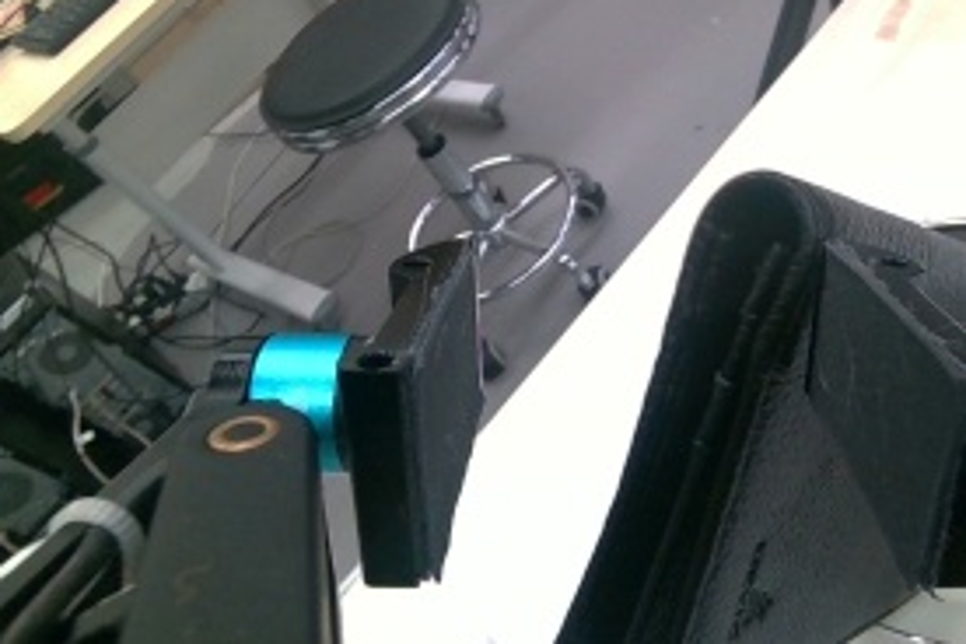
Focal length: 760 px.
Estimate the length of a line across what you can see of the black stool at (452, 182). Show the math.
Physical size ≈ 51.7 cm
Edge pixels: (332, 4), (520, 282)
Size in pixels = √((520 - 332)² + (282 - 4)²) = 336 px
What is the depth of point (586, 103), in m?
1.590
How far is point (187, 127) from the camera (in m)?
1.568
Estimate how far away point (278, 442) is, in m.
0.069
